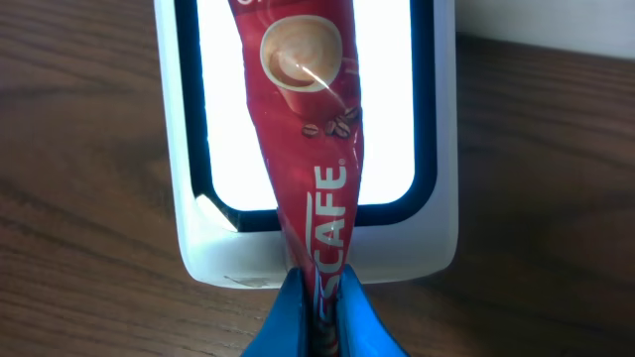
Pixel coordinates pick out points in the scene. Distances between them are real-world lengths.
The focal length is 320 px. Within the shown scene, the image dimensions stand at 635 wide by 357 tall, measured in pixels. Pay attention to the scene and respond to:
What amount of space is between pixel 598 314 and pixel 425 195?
0.126m

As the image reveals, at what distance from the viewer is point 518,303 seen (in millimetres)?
153

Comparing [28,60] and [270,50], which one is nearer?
[270,50]

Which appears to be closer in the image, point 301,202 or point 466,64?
point 301,202

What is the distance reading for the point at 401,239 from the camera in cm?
10.3

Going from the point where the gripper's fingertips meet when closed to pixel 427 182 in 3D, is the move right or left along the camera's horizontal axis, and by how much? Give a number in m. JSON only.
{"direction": "right", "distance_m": 0.036}

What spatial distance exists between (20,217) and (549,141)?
0.933 feet

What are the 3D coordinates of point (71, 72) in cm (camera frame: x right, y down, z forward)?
(-14.3, -6.1, 18.8)

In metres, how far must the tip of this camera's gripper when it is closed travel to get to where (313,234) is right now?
0.027

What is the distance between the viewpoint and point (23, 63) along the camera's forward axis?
19.0cm

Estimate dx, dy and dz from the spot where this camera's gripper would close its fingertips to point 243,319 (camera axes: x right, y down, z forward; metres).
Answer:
(-0.034, 0.034, 0.060)

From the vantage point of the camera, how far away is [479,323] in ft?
0.497

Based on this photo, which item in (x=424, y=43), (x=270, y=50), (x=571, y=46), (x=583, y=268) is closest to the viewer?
(x=270, y=50)

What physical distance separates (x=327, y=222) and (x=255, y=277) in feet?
0.149

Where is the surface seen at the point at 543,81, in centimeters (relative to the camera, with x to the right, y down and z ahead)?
(12.8, -5.3, 17.8)

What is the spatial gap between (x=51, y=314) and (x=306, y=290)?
0.506 feet

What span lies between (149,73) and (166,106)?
108mm

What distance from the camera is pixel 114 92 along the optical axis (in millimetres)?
184

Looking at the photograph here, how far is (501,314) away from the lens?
5.99 inches

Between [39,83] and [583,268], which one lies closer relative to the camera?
[583,268]

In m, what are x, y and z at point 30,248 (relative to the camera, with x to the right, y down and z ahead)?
(-0.147, 0.037, 0.165)

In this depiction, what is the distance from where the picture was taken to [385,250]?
0.103 metres

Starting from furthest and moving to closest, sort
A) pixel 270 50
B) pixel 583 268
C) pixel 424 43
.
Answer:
pixel 583 268
pixel 424 43
pixel 270 50

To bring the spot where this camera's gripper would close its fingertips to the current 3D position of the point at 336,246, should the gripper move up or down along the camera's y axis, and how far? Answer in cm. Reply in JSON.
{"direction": "up", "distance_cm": 1.8}

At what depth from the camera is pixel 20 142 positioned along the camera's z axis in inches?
7.04

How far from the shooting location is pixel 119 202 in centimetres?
16.9

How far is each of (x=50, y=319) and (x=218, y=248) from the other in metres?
0.122
